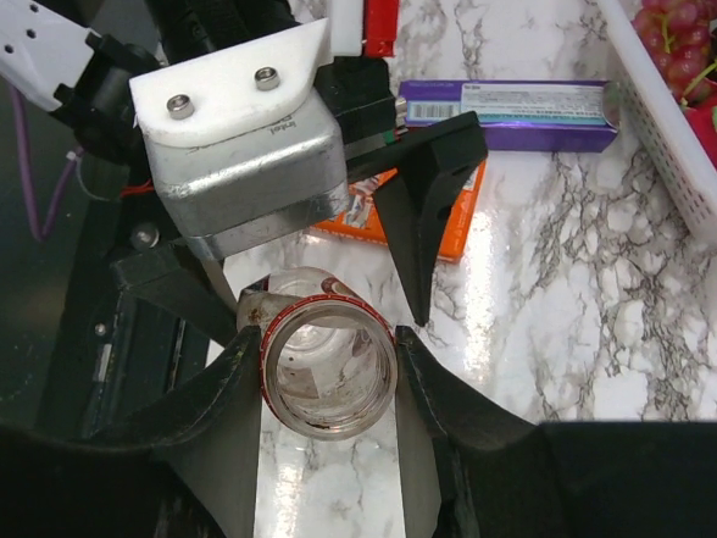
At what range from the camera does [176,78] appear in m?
0.11

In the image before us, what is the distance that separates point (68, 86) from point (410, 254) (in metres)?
0.29

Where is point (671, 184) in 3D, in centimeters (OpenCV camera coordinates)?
(26.1, -7.0, 40.0)

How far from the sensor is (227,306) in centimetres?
19.8

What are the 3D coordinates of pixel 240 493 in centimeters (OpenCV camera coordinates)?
(-2.4, 4.6, 9.6)

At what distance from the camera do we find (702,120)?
14.03 inches

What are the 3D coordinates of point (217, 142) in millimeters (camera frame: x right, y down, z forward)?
(-30, -27, 102)

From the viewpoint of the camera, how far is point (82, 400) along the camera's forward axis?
0.45m

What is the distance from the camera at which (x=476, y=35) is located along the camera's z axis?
490 millimetres

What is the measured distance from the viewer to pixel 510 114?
0.42 metres

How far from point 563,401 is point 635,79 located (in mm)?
250

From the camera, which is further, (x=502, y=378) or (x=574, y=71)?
(x=574, y=71)

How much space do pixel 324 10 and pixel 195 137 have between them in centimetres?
49.6

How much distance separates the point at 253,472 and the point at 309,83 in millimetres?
90

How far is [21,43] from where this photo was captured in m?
0.33

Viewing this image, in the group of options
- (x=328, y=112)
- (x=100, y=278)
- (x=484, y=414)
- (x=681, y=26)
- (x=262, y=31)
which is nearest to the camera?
(x=484, y=414)

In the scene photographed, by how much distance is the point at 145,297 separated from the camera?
6.33 inches

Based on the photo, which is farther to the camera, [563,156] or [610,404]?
[563,156]

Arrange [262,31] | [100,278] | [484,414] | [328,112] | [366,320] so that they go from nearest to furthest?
[484,414] → [328,112] → [366,320] → [262,31] → [100,278]

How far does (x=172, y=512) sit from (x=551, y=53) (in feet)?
1.72

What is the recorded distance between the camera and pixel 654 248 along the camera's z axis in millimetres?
411

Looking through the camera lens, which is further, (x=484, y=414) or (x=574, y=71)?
(x=574, y=71)

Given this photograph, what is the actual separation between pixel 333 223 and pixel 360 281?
2.27 inches
